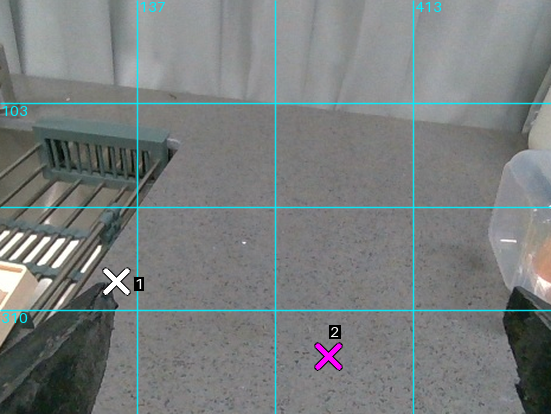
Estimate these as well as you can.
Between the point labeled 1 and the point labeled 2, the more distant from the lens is the point labeled 1.
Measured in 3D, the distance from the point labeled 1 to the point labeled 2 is 0.186 m.
